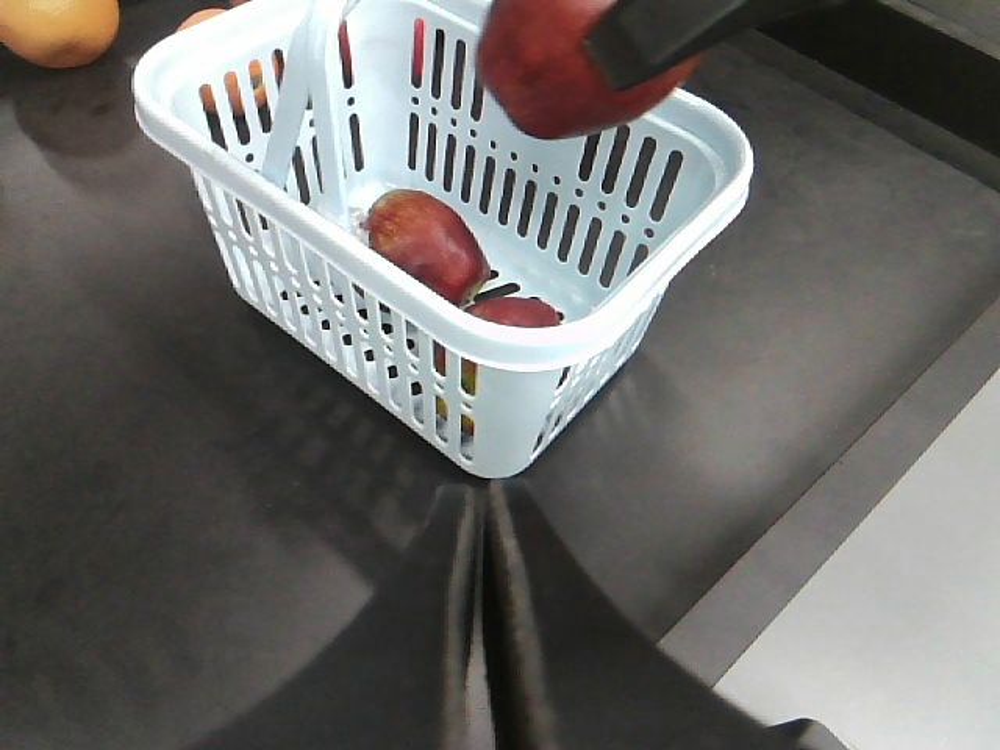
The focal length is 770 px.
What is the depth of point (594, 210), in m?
0.448
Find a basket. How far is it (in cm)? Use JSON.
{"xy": [300, 110], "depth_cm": 32.5}
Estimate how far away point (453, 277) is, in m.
0.431
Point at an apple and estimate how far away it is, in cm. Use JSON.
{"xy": [414, 230], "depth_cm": 42.4}
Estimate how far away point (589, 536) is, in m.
0.394
